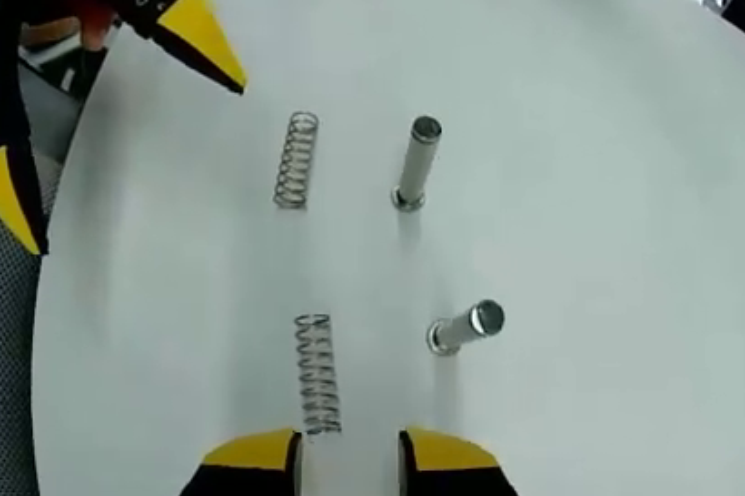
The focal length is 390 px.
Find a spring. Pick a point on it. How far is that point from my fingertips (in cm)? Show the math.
Where the fingertips would meet: at (347, 445), depth ≈ 12.5 cm
Spring: at (315, 337), depth ≈ 17.1 cm
Forward = object depth - fingertip depth = 17.1 - 12.5 = 4.6 cm
Right of the fingertips ≈ -1.3 cm
Down from the fingertips ≈ -3.1 cm
Straight-line distance = √(forward² + right² + down²) = √(4.6² + (-1.3)² + (-3.1)²) = 5.7 cm
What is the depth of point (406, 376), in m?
0.16
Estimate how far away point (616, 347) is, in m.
0.16
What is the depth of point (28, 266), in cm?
20.2
